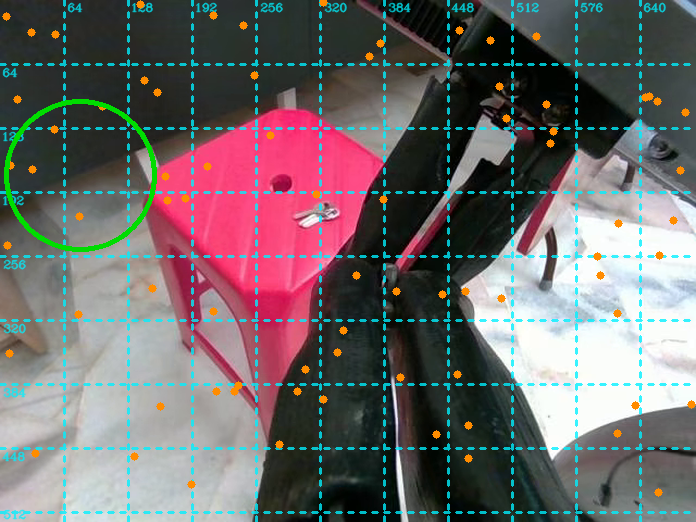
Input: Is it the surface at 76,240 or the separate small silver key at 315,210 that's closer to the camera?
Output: It's the separate small silver key at 315,210.
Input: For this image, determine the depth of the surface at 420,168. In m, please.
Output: Roughly 0.107 meters from the viewpoint.
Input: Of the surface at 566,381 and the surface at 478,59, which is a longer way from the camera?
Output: The surface at 566,381 is deeper.
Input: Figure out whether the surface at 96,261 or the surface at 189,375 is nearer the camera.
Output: The closer one is the surface at 189,375.
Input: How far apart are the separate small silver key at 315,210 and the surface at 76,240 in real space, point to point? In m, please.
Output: Best guess: 0.773 meters.
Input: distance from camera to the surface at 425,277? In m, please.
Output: Its depth is about 0.088 meters.
